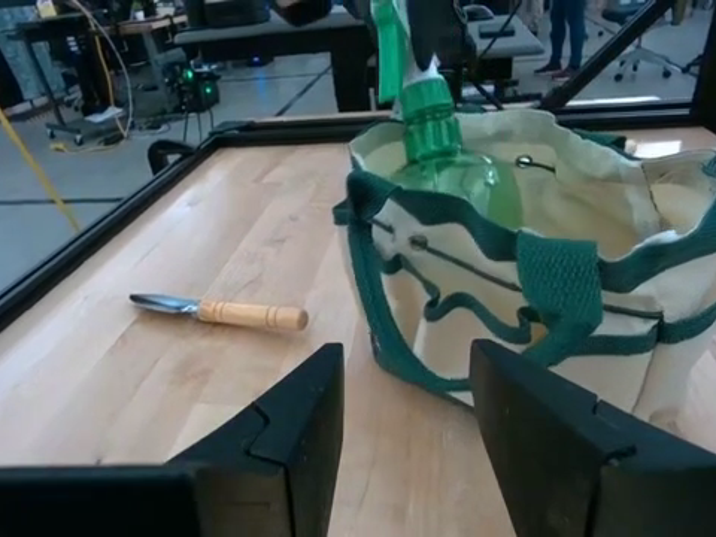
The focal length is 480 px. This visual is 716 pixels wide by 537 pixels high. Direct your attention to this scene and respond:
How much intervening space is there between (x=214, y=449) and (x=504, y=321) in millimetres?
145

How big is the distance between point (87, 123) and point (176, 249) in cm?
432.0

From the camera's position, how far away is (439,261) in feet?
0.639

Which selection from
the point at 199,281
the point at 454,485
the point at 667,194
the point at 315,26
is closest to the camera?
the point at 667,194

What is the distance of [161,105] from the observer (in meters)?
4.198

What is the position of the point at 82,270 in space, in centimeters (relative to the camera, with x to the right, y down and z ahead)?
(-27.4, 0.2, 47.9)

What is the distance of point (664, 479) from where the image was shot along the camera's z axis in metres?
0.047

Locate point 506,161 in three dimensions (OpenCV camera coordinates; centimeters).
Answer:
(9.0, -6.5, 29.4)

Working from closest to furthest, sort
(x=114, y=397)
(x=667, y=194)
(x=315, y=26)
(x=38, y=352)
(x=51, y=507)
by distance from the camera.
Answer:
(x=51, y=507)
(x=667, y=194)
(x=114, y=397)
(x=38, y=352)
(x=315, y=26)

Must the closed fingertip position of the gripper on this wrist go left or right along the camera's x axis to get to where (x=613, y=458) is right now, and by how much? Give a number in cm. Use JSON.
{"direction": "right", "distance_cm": 2.0}

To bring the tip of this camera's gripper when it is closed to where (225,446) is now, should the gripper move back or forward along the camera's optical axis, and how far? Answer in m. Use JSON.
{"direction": "back", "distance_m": 0.048}

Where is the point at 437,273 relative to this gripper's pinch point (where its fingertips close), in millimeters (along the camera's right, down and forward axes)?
(23, -18, 90)

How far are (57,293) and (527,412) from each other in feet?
1.576

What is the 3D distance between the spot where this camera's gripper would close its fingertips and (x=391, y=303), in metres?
0.124

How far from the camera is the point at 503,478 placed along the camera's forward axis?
3.45 inches

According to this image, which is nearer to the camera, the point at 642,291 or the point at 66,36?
the point at 642,291

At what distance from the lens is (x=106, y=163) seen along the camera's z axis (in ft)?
11.570

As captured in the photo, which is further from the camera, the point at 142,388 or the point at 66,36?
the point at 66,36

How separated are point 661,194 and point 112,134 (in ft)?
15.104

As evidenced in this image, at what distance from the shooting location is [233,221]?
1.779 feet

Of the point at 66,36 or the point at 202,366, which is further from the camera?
the point at 66,36

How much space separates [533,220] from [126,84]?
4576 millimetres

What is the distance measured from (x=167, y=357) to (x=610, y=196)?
30.4 centimetres

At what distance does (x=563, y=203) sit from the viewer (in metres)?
0.273

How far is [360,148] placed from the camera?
0.863 feet

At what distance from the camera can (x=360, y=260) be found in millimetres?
228

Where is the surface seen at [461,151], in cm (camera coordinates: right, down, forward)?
(5.9, -6.7, 27.5)
